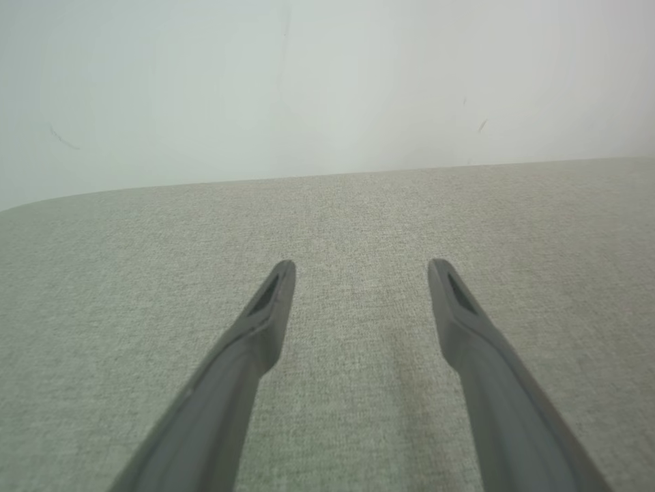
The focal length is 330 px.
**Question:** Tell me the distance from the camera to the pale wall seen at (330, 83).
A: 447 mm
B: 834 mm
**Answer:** A

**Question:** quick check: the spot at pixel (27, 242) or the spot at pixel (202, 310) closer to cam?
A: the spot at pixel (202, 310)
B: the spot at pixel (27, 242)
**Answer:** A

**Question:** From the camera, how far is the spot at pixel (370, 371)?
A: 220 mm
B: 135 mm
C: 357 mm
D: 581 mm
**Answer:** B

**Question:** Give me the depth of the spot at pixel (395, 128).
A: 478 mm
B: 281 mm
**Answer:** A

